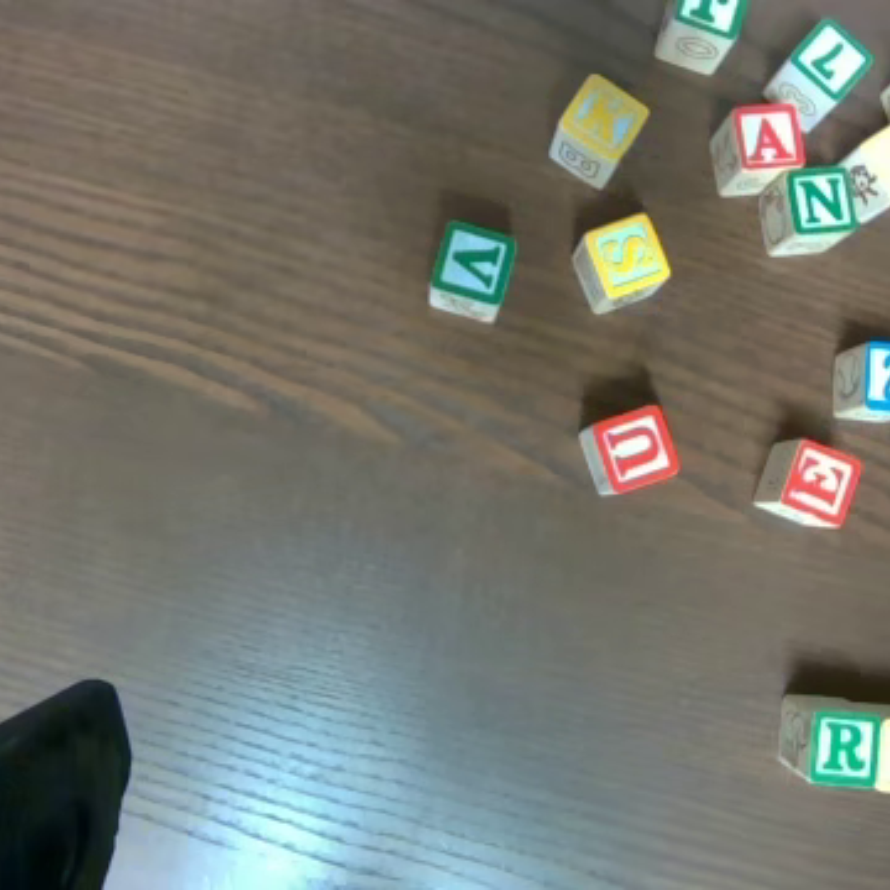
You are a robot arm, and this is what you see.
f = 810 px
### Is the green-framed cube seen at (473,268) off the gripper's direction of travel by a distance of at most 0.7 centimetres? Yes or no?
no

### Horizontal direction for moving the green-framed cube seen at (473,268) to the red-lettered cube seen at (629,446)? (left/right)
right

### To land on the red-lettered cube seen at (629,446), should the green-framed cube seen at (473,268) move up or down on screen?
down

